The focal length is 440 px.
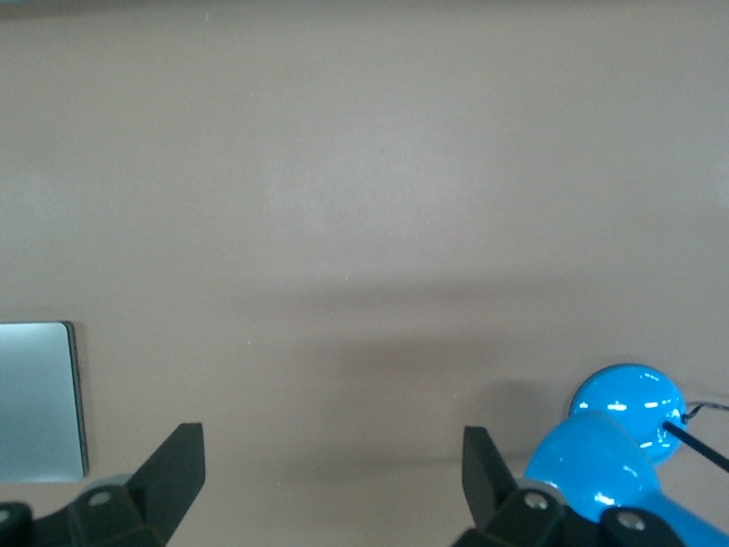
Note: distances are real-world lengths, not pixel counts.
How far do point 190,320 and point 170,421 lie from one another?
0.137 m

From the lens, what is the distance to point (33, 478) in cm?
57.5

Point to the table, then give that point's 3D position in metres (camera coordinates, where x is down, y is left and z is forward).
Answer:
(342, 251), at (-0.029, 0.031, 0.541)

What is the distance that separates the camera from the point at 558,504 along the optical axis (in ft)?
0.333

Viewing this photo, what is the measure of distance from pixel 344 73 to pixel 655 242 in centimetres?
42.5

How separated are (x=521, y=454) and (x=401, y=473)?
15.5 centimetres

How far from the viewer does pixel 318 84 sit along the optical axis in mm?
522

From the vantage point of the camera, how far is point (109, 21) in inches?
20.54

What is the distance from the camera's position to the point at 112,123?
1.752 ft

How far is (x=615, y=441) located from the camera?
33.9 centimetres

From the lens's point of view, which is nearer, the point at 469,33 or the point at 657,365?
the point at 469,33

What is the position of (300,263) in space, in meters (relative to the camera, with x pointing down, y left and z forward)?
(-0.014, 0.083, 0.544)

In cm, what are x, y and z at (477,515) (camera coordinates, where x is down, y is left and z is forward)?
(7.0, -3.2, 12.8)

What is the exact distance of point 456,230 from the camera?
0.534 m

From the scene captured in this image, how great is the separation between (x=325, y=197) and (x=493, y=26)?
0.279 metres

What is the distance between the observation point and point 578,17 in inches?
19.87
